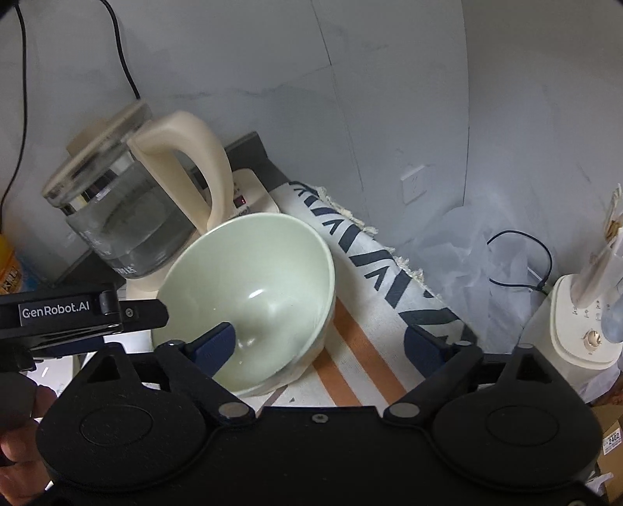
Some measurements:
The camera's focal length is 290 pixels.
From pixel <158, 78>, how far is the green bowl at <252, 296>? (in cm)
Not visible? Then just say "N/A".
Roughly 33 centimeters in a straight line.
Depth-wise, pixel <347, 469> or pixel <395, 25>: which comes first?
Pixel <347, 469> is closer to the camera.
